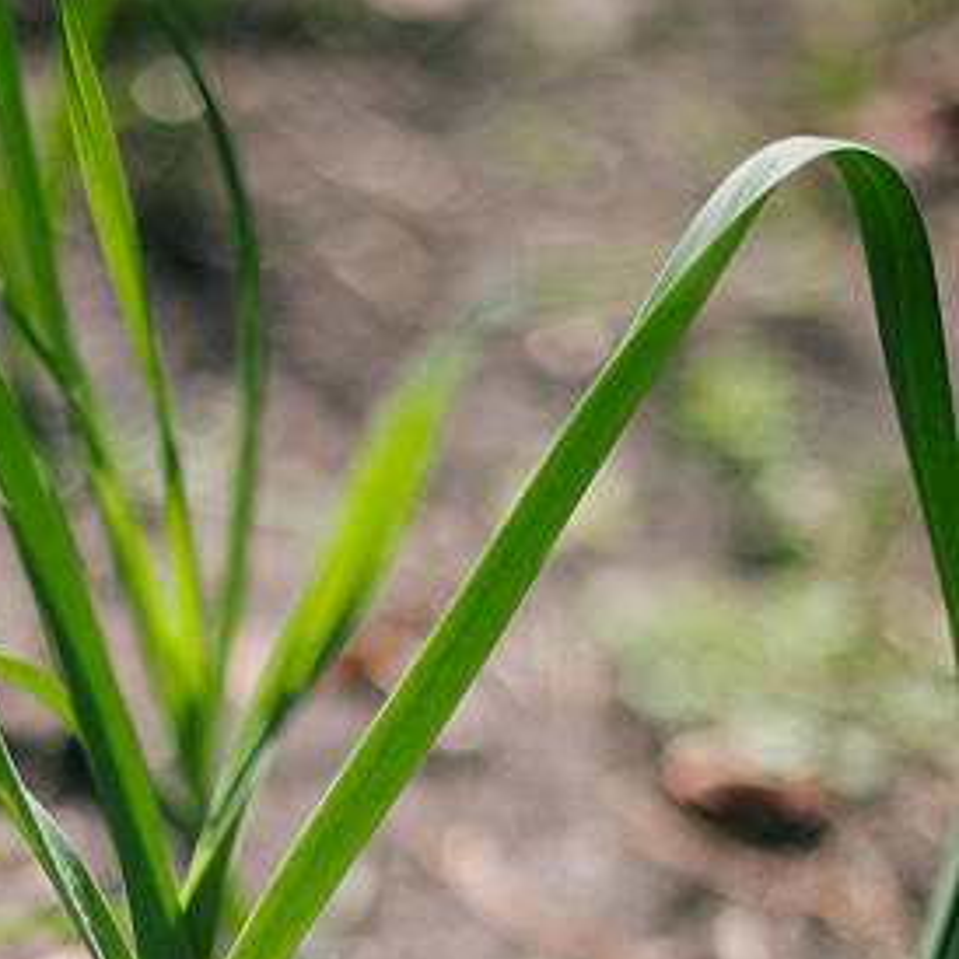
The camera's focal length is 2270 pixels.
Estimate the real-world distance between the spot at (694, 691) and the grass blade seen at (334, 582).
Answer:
24.6 centimeters
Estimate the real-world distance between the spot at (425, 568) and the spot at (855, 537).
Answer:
12.5 centimeters
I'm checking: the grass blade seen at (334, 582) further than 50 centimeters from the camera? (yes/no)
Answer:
No
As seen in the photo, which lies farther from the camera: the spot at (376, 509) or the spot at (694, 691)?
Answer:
The spot at (694, 691)
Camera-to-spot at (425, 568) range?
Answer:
63.6 centimeters
